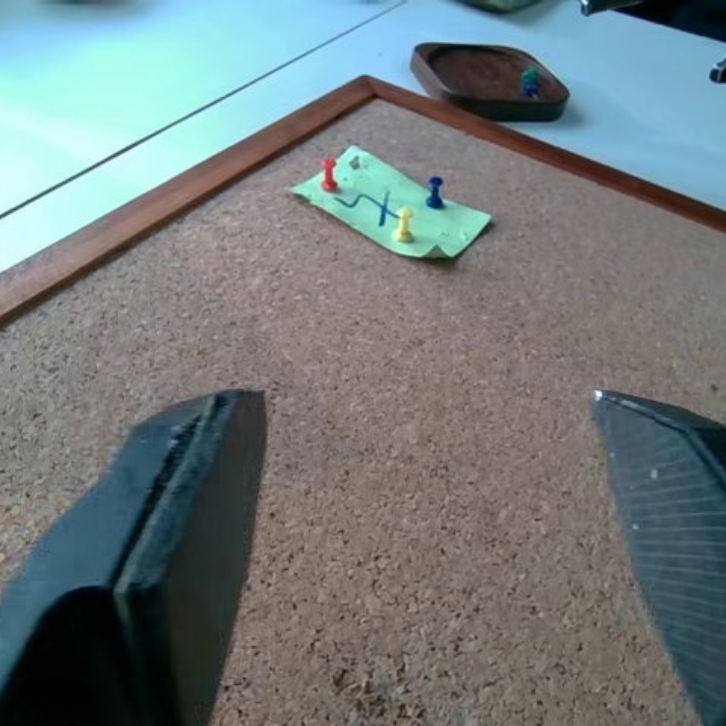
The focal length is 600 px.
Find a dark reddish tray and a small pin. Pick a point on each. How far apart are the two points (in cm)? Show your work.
Dark reddish tray: at (471, 77), depth ≈ 38.2 cm
Small pin: at (530, 79), depth ≈ 38.8 cm
Difference across the image ≈ 4.0 cm
Depth difference = 38.8 - 38.2 = 0.6 cm
Distance = √(difference across the image² + depth difference²) = √(4.0² + 0.6²) = 4.0 cm
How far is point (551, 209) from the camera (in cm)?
28.1
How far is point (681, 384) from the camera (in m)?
0.209
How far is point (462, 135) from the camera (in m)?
0.323
